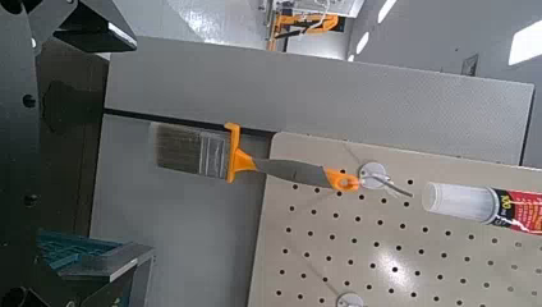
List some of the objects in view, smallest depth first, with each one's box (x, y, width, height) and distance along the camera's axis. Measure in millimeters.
1. paint brush: [151, 123, 208, 69]; 295 mm
2. white pegboard hook: [358, 162, 55, 36]; 348 mm
3. beige pegboard: [249, 133, 293, 174]; 364 mm

